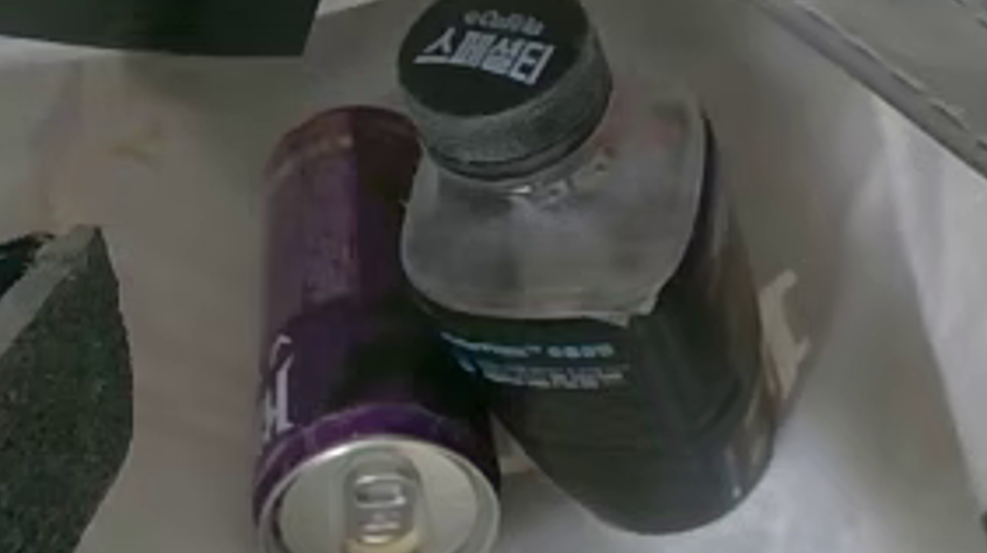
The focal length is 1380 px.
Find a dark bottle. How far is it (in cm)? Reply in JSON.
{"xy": [572, 243], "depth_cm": 27.2}
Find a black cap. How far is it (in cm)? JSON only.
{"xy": [502, 68], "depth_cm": 25.8}
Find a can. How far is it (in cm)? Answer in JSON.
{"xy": [379, 463], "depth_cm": 32.1}
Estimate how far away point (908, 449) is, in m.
0.373
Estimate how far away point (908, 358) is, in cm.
38.9
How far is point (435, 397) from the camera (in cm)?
32.7
